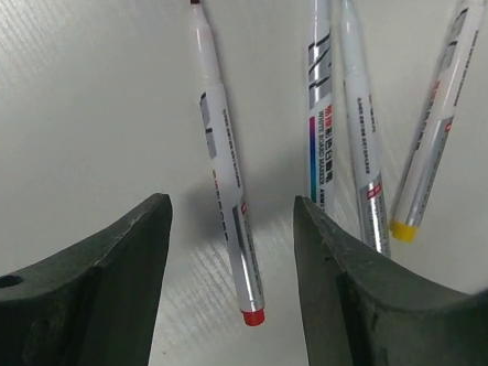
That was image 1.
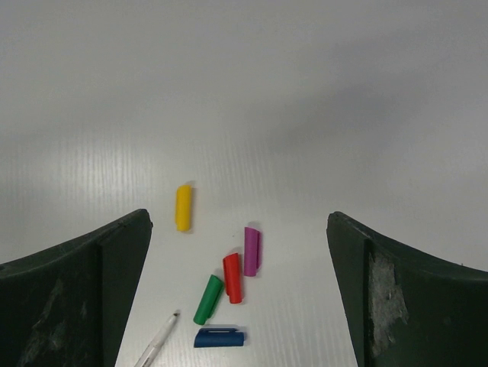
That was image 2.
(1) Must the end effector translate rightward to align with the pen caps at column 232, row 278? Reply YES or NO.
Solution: NO
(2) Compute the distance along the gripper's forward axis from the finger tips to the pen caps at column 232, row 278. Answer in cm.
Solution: 1.8 centimeters
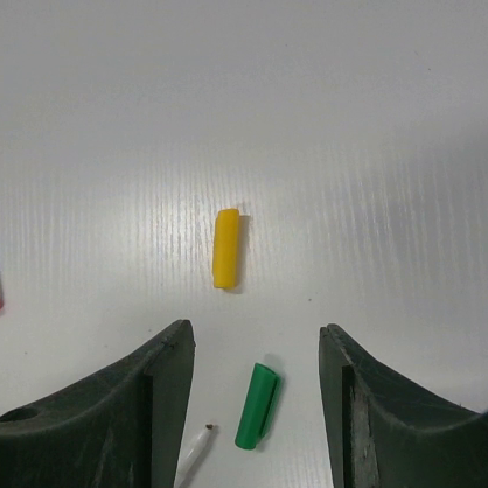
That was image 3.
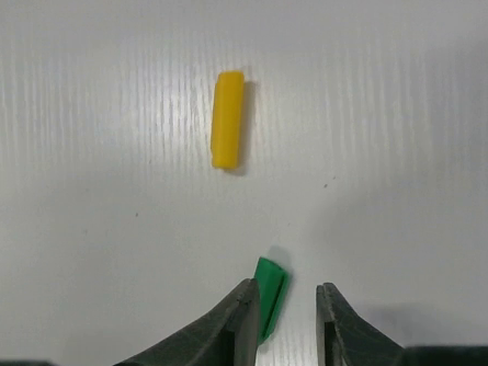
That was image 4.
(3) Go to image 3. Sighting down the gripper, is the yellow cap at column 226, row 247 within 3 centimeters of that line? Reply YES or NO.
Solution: NO
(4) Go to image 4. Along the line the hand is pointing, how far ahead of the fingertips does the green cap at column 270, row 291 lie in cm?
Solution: 1.7 centimeters
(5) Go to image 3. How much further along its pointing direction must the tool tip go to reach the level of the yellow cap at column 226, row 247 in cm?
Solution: 8.1 centimeters
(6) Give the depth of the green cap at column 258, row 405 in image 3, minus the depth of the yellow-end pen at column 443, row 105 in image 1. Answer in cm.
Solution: 5.0 centimeters
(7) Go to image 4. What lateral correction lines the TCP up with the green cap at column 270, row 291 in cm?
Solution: Left: 1.1 centimeters
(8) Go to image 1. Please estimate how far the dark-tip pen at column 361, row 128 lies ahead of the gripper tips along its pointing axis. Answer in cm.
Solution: 3.6 centimeters
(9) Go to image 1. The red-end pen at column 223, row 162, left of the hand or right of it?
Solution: Left
